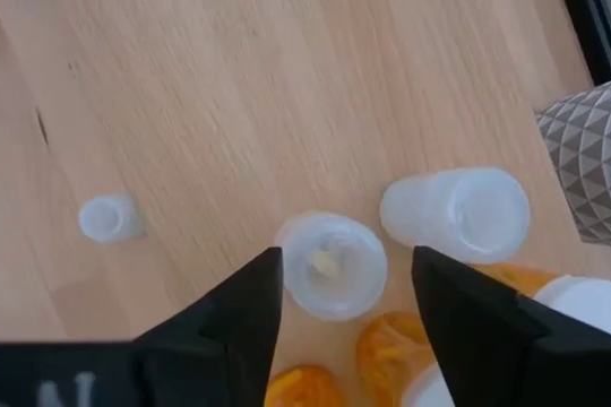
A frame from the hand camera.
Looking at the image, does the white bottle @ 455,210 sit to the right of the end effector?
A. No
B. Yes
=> B
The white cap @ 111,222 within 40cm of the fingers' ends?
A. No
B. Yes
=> B
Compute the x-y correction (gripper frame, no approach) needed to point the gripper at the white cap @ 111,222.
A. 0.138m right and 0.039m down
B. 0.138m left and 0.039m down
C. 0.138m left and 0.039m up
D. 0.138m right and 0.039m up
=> B
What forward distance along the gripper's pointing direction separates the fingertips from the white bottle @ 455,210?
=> 0.012m.
